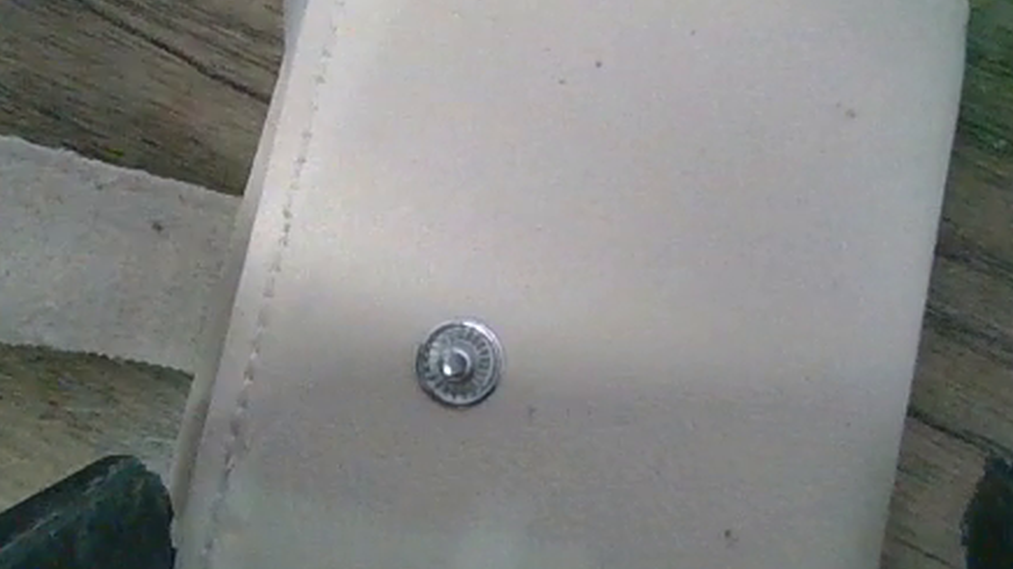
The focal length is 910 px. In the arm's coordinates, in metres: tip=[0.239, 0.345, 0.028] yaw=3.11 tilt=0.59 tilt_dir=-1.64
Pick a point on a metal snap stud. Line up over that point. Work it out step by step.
Metal snap stud: at (458, 363)
Going straight down, the gripper lands at: (570, 522)
Error right in the picture ~ -0.012 m
Error up in the picture ~ 0.017 m
Picture right, in the arm's axes = (cos(yaw), sin(yaw)) = (cos(3.11), sin(3.11)) = (-1.000, 0.032)
Picture up, in the arm's axes = (-sin(yaw), cos(yaw)) = (-0.032, -1.000)
Move = error right * picture right + error up * picture up = -0.012 * (-1.000, 0.032) + 0.017 * (-0.032, -1.000) = (0.011, -0.017) m
New position = tip + move = (0.239, 0.345) + (0.011, -0.017) = (0.250, 0.328) m
Length of the move = sqrt(0.011**2 + (-0.017)**2) = 0.02025 m
Lined up before the move (within 0.02 m)? 0.02025 >= 0.02, so no
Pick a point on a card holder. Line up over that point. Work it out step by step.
Card holder: at (584, 335)
Going straight down, the gripper lands at: (570, 522)
Error right in the picture ~ 0.001 m
Error up in the picture ~ 0.020 m
Picture right, in the arm's axes = (cos(yaw), sin(yaw)) = (cos(3.11), sin(3.11)) = (-1.000, 0.032)
Picture up, in the arm's axes = (-sin(yaw), cos(yaw)) = (-0.032, -1.000)
Move = error right * picture right + error up * picture up = 0.001 * (-1.000, 0.032) + 0.020 * (-0.032, -1.000) = (-0.002, -0.020) m
New position = tip + move = (0.239, 0.345) + (-0.002, -0.020) = (0.237, 0.325) m
Length of the move = sqrt((-0.002)**2 + (-0.020)**2) = 0.02010 m
Lined up before the move (within 0.02 m)? 0.02010 >= 0.02, so no
